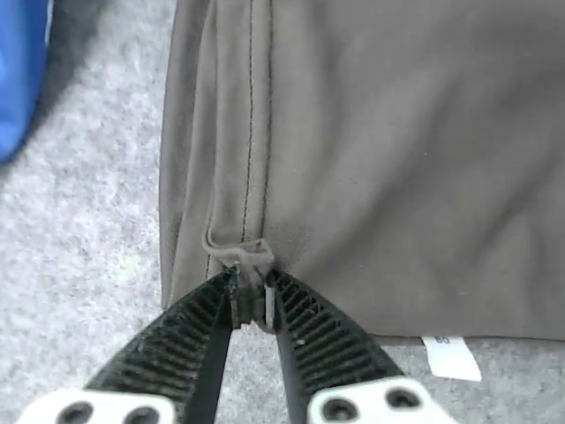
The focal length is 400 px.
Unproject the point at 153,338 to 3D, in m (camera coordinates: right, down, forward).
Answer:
(-0.027, 0.030, 0.091)

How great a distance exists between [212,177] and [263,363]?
77 mm

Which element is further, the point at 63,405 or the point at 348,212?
the point at 348,212

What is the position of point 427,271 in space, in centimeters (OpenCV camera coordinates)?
(5.7, 2.3, 14.7)

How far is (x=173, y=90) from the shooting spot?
0.140 meters

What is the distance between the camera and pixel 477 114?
0.142 meters

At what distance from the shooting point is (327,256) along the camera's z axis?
0.142 meters

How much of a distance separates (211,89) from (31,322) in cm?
11.3

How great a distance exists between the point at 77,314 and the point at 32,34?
100mm

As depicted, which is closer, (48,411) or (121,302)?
(48,411)

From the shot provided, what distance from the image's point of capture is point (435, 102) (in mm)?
139

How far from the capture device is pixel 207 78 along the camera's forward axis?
0.138 meters

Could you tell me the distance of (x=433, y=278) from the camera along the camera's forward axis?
0.147 metres

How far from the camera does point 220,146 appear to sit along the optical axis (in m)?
0.138

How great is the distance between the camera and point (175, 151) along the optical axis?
14.2 cm
